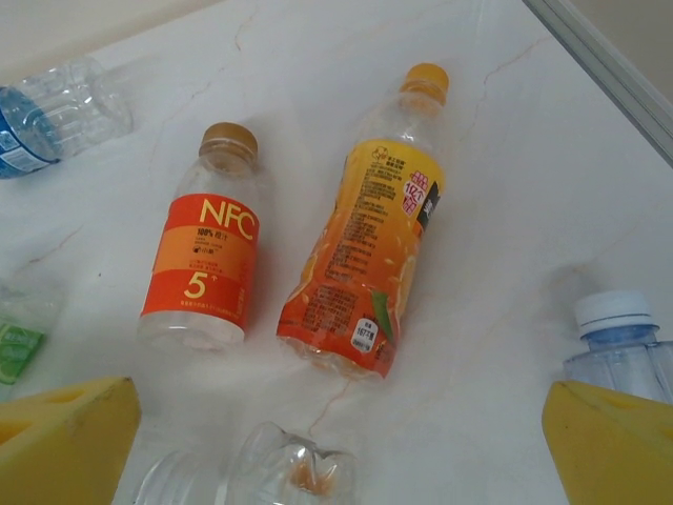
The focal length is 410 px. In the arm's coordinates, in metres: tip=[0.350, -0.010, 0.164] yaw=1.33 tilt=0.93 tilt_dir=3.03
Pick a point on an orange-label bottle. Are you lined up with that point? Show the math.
Orange-label bottle: pixel (205, 258)
Going straight down, the gripper lands at: (383, 430)
Error right in the image ~ -0.090 m
Error up in the image ~ 0.085 m
Image right, in the arm's axes = (cos(yaw), sin(yaw)) = (cos(1.33), sin(1.33)) = (0.238, 0.971)
Image up, in the arm's axes = (-sin(yaw), cos(yaw)) = (-0.971, 0.238)
Move = error right * image right + error up * image up = -0.090 * (0.238, 0.971) + 0.085 * (-0.971, 0.238) = (-0.104, -0.067) m
Target = tip + move = (0.350, -0.010) + (-0.104, -0.067) = (0.246, -0.077) m
Length of the move = sqrt((-0.104)**2 + (-0.067)**2) = 0.124 m
Lined up (within 0.02 m)? 0.124 >= 0.02, so no
